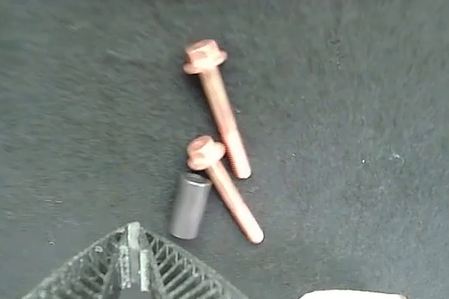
[INFO] width across the spare sleeve located at (189, 206): 1.8 cm
[INFO] distance camera to the tabletop located at (8, 113): 19.0 cm
[INFO] the spare sleeve located at (189, 206) to the tabletop located at (8, 113) dist: 10.2 cm
[INFO] the spare sleeve located at (189, 206) length estimate: 3.8 cm
